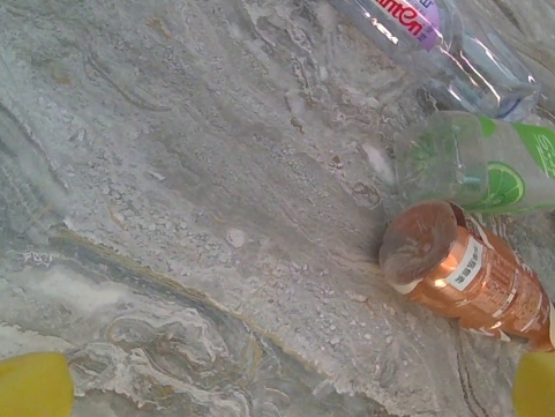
**Question:** Which sits in front relative to the camera, the point at (535, 35) or the red-and-purple-labelled bottle at (406, 6)? Tell me briefly.
**Answer:** The red-and-purple-labelled bottle at (406, 6), it seems.

**Question:** Which sits in front relative to the camera, the point at (49, 101) or the point at (334, 348)? Tell me briefly.
**Answer:** The point at (49, 101), it seems.

**Question:** Which sits in front relative to the camera, the point at (294, 292) or the point at (106, 359)? Tell me briefly.
**Answer:** The point at (106, 359), it seems.

**Question:** 600 mm — is the green-labelled bottle at (493, 162) closer than that to the camera?
**Answer:** Yes

**Question:** distance from camera to the coppery amber bottle at (464, 272)? Tell me briefly.
**Answer:** It's 228 mm away.

